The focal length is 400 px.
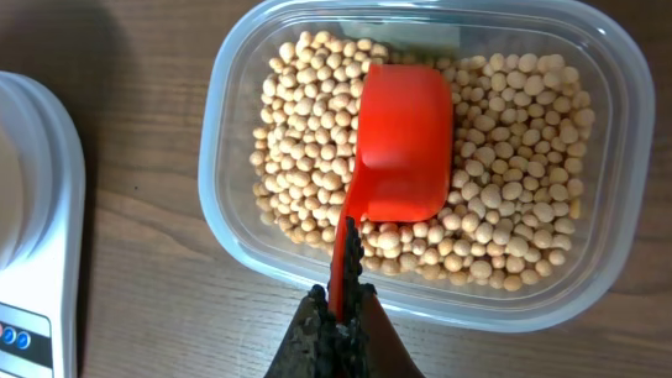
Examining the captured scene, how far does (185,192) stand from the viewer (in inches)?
10.11

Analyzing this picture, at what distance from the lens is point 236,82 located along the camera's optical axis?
17.0 cm

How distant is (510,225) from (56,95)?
0.31m

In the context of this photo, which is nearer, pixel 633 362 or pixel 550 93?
pixel 550 93

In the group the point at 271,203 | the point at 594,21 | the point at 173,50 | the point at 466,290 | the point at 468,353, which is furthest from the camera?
the point at 173,50

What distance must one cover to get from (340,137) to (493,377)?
5.79 inches

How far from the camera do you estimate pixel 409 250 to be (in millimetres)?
163

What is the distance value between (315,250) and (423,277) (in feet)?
0.15

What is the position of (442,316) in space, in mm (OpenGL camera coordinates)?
(38, -45, -142)

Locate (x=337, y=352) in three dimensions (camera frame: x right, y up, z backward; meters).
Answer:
(0.000, -0.030, -0.073)

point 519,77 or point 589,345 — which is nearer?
point 519,77

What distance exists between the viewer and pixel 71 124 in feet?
0.88

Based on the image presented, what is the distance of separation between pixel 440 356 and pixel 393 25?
16.8cm

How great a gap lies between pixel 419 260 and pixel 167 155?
0.595ft

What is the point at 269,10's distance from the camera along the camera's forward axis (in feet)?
0.52

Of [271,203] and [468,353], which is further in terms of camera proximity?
[468,353]

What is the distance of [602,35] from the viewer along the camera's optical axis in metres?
0.13

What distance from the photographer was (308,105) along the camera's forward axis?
177 millimetres

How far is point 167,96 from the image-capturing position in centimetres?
25.9

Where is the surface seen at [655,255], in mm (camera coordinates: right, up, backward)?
(147, -30, -187)

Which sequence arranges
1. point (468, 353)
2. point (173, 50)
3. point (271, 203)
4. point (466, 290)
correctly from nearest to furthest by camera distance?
point (466, 290) < point (271, 203) < point (468, 353) < point (173, 50)

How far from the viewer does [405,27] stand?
0.16 meters

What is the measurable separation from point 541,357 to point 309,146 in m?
0.16
